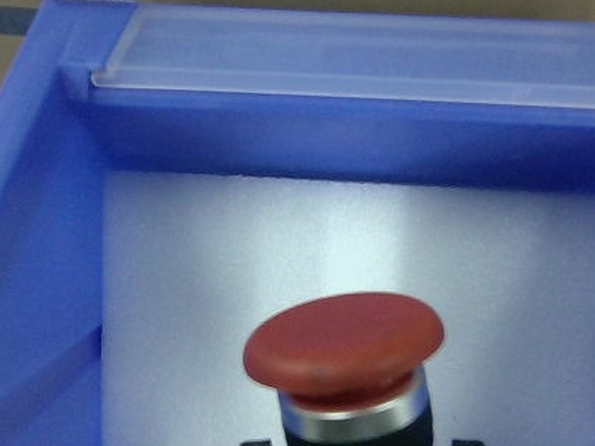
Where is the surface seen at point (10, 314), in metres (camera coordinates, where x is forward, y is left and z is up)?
(0.163, 0.069, -0.022)

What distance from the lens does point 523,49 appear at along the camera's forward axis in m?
0.19

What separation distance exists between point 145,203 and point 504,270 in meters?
0.12

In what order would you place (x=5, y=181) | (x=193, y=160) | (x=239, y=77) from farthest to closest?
(x=193, y=160) → (x=239, y=77) → (x=5, y=181)

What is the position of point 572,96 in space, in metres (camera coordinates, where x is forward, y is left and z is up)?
(0.182, -0.074, 0.034)

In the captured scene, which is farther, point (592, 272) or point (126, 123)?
point (592, 272)

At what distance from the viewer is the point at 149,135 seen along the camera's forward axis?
20.1 centimetres

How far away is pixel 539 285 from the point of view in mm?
224

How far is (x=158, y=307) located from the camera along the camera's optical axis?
0.23m

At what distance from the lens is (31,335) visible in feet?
0.57

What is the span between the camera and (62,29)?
0.631 ft

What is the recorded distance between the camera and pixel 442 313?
0.23 meters

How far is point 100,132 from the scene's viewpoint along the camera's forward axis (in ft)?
0.66

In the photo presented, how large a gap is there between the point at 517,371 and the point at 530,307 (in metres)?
0.02

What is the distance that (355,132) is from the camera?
0.639 ft

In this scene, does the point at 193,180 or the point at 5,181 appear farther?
the point at 193,180

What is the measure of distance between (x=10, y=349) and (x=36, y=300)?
1.6 cm

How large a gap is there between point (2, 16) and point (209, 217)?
11.2 centimetres

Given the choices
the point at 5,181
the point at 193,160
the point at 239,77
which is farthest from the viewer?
the point at 193,160

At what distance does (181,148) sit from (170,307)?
0.183 ft

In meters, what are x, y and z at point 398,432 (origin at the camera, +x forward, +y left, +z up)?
(0.129, -0.020, -0.040)

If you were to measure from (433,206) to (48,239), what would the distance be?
120 mm

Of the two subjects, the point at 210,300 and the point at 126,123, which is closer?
the point at 126,123
